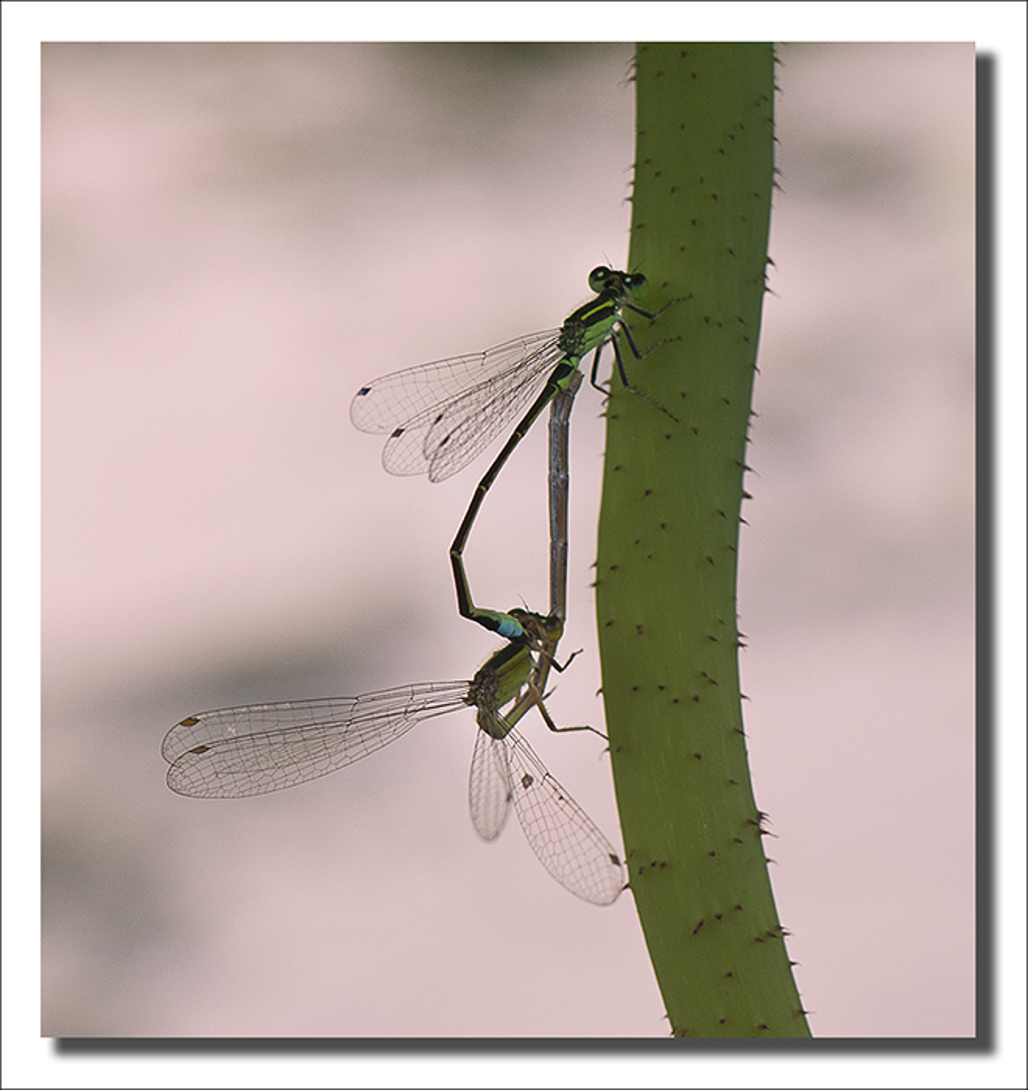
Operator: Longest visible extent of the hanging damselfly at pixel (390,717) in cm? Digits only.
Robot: 3.0
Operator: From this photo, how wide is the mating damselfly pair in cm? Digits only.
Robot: 2.5
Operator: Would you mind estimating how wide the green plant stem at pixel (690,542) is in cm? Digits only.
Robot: 0.7
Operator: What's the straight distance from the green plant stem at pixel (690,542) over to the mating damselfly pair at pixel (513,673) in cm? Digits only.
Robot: 1.6
